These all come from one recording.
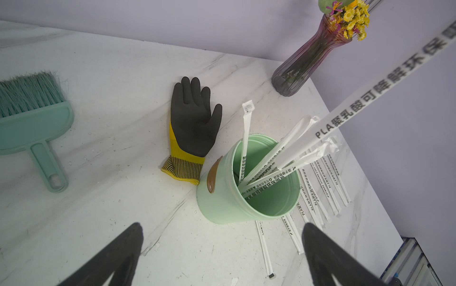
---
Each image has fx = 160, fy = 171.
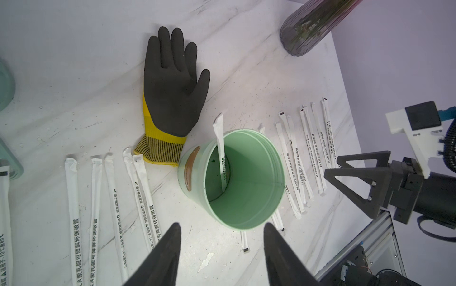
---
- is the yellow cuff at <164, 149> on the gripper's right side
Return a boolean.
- False
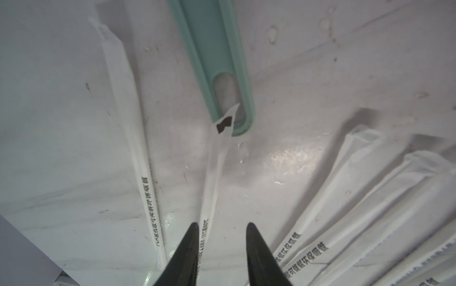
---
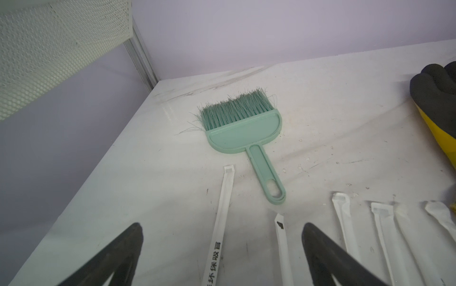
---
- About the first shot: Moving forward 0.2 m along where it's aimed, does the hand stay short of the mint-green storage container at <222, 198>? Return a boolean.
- False
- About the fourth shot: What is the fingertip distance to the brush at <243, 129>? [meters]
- 0.167 m
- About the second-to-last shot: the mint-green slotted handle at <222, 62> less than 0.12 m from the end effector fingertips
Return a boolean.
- True
